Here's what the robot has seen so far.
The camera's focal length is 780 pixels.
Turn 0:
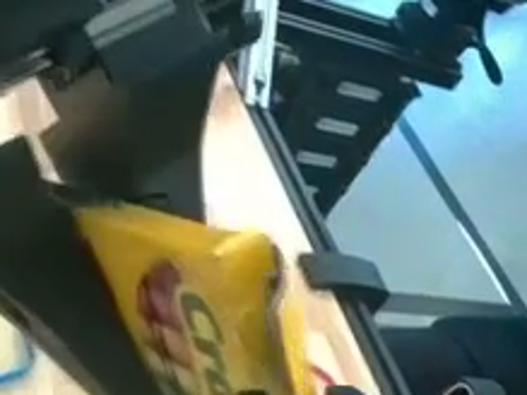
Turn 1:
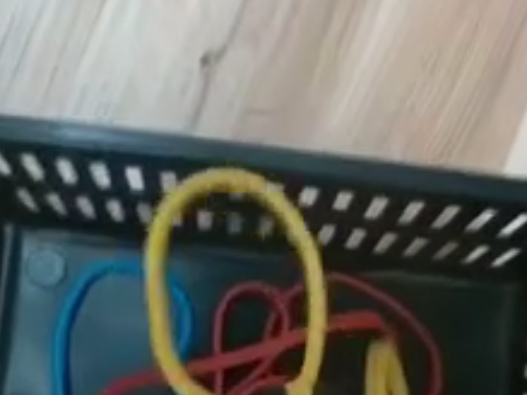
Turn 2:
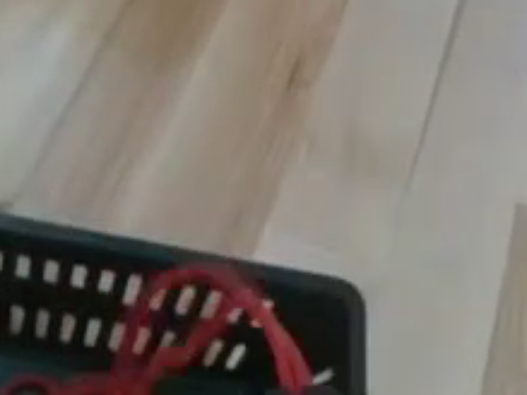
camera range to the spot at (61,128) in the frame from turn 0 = 0.16 m.
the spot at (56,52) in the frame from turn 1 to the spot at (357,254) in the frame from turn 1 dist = 0.09 m.
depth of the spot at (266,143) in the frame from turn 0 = 0.57 m.
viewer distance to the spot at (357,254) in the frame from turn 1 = 0.18 m.
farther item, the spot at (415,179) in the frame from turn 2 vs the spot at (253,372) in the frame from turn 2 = The spot at (415,179) in the frame from turn 2.
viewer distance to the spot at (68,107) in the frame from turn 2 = 0.26 m.
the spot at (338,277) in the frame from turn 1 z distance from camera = 0.19 m.
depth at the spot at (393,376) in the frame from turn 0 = 0.44 m.
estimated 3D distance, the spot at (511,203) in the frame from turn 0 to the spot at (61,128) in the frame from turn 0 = 2.68 m.
